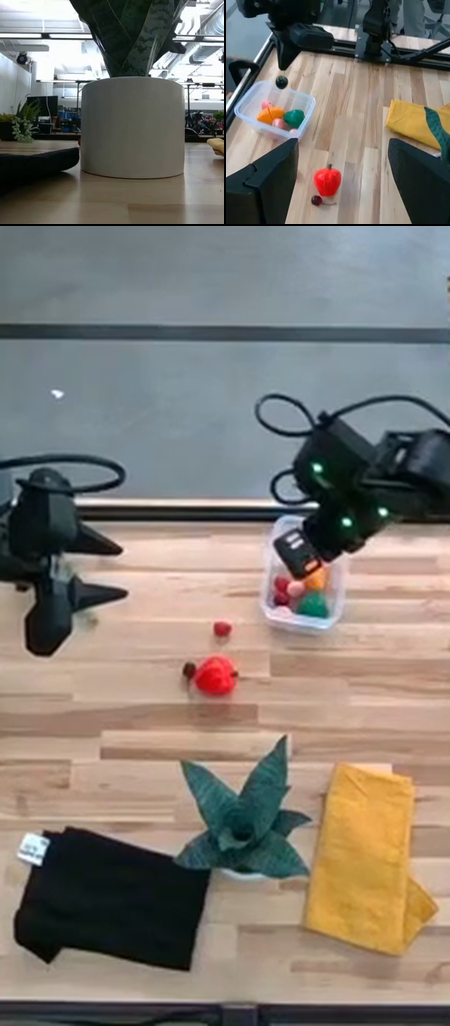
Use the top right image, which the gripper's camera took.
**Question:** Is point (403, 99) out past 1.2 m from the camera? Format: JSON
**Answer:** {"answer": false}

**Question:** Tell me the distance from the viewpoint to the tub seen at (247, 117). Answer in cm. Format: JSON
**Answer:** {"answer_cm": 47.2}

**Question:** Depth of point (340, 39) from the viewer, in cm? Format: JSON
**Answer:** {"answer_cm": 76.9}

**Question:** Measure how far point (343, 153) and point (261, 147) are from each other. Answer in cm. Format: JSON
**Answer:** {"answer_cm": 20.6}

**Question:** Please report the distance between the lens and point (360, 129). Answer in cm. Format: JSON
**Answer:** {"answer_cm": 55.0}

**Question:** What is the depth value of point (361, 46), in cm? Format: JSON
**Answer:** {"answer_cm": 73.4}

